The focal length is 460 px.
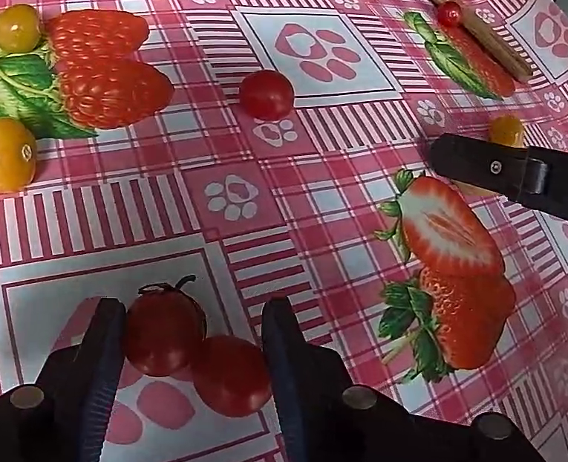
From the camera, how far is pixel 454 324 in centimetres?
17.0

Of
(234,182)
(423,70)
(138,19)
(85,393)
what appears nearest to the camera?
(85,393)

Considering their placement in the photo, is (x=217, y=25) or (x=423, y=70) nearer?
(x=217, y=25)

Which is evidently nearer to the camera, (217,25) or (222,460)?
(222,460)

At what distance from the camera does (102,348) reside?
0.088 m

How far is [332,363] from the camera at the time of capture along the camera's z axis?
0.303ft

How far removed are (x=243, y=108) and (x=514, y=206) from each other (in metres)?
0.153

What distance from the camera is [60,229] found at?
13.1cm

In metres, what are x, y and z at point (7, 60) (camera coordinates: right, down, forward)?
(-0.111, -0.069, 0.153)

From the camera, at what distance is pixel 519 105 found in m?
0.283

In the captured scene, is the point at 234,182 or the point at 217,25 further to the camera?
the point at 217,25

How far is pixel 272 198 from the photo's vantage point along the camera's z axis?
166 millimetres

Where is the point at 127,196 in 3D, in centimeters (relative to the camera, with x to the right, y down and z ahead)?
(-5.2, -1.1, 14.6)

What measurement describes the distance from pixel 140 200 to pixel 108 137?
2.8cm

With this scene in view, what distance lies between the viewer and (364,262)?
16.9cm

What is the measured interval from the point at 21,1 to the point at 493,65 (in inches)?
12.05

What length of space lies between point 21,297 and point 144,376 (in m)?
0.043

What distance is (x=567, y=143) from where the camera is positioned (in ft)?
0.937

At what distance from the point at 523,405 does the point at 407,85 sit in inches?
6.65

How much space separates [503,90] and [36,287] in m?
0.301

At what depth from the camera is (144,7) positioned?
0.641 ft

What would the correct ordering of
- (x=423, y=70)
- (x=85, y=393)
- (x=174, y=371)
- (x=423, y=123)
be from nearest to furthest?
(x=85, y=393)
(x=174, y=371)
(x=423, y=123)
(x=423, y=70)

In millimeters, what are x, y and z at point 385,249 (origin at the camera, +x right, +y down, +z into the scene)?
(40, 7, 176)
